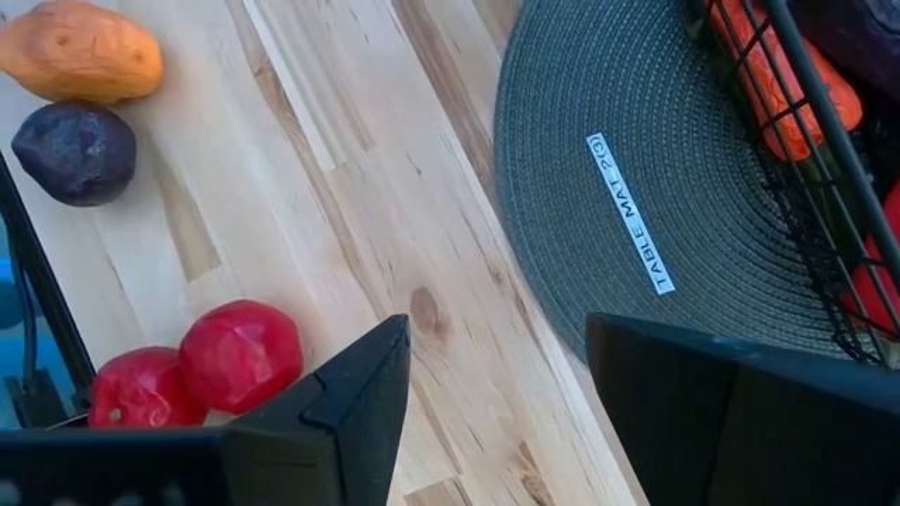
Query: To get to the purple aubergine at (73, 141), does the red pepper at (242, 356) need to travel up or down in the frame? Return JSON.
Result: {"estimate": "up"}
Query: In the frame, is the red pepper to the right or to the left of the purple aubergine? Return JSON.
Result: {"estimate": "right"}
Query: Will moving the gripper forward by 200mm overshoot the red pepper at the fingertips? Return JSON.
Result: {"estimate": true}
